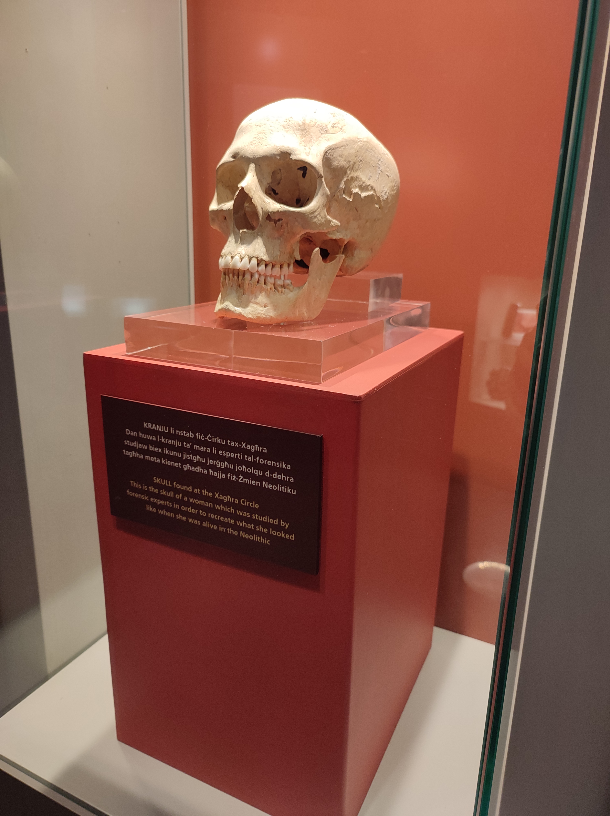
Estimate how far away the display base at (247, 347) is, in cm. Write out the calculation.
Edges: (142, 357), (429, 303)
True size ≈ 26.9 cm
Size in pixels = √((429 - 142)² + (357 - 303)²) = 292 px
Focal length ≈ 590 px
Distance = focal length · true size / size in pixels = 590 · 26.9 / 292 = 54.4 cm
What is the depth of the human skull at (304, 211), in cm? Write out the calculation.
Edges: (301, 98), (301, 321)
True size ≈ 19.0 cm
Size in pixels = 321 - 98 = 223 px
Distance = focal length · true size / size in pixels = 590 · 19.0 / 223 = 50.3 cm
